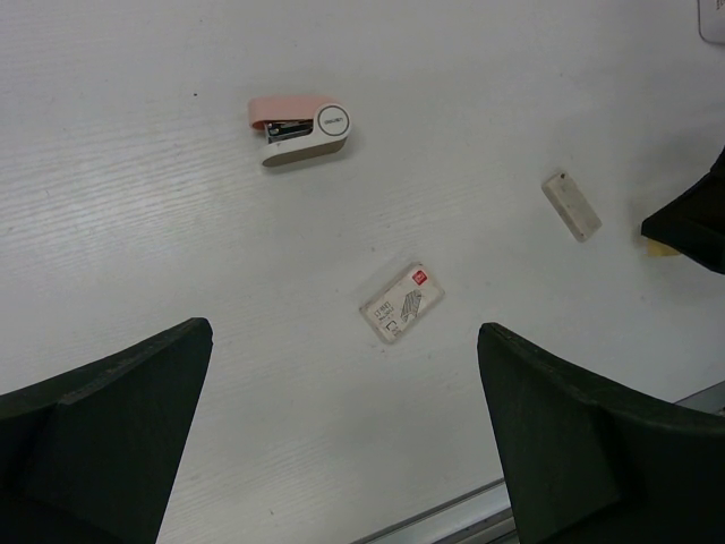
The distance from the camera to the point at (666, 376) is 37 cm.
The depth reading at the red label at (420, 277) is 31 cm.
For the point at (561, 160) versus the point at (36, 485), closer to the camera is the point at (36, 485).
